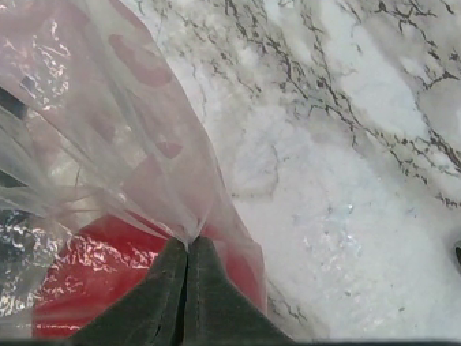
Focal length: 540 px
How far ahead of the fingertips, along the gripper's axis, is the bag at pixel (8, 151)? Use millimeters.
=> about 73 mm
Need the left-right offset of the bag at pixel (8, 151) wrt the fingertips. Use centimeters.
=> left 8.0 cm
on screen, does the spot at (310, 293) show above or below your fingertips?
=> below
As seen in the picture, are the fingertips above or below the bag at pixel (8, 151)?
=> below
